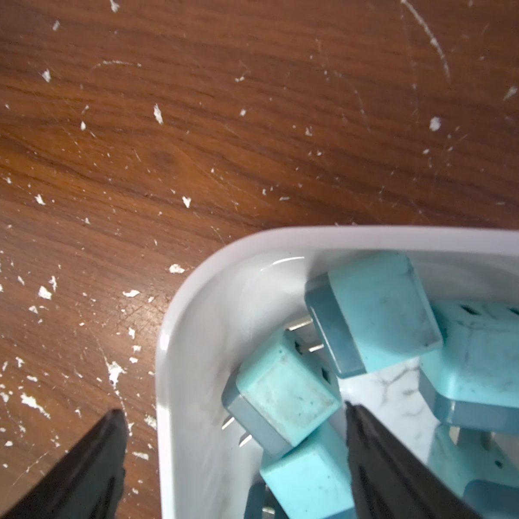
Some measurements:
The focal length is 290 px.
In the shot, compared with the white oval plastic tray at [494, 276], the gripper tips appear lower.
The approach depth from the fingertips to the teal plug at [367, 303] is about 0.038 m.
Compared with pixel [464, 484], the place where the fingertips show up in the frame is higher.
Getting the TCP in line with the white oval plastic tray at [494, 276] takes 0.121 m right and 0.024 m up.
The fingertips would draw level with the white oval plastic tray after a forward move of 0.051 m.
